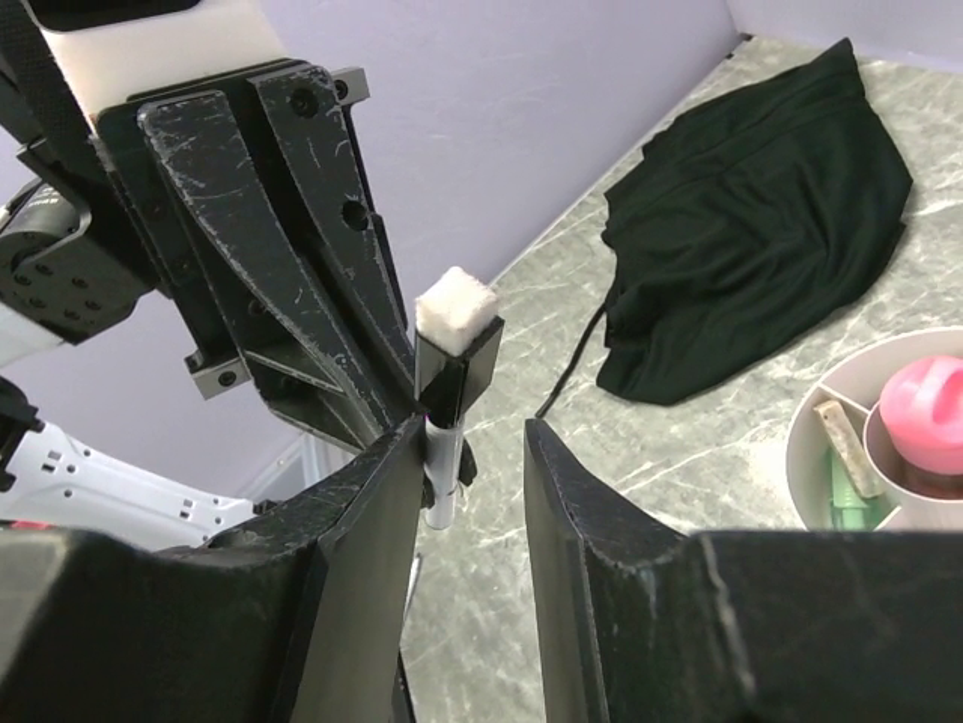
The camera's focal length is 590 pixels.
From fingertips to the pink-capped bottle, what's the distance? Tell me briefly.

Around 20.5 cm to the pink-capped bottle.

